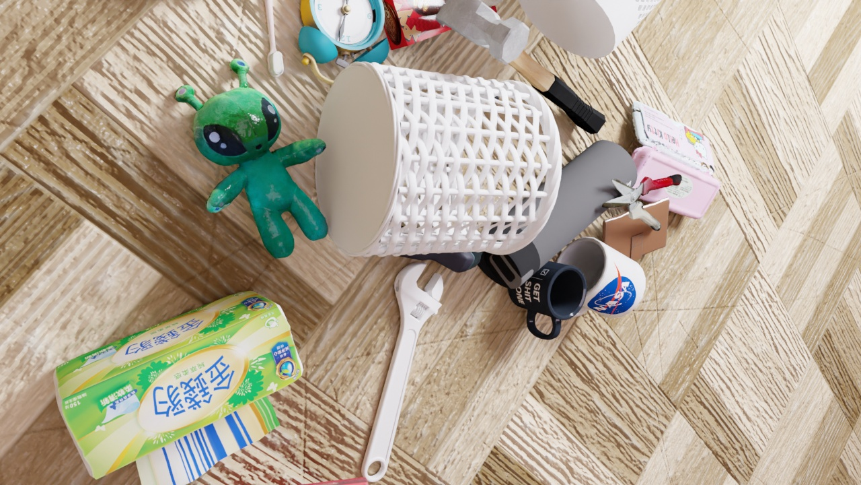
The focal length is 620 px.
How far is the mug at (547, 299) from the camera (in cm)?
82.5
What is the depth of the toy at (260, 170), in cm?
60.0
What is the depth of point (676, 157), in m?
0.917
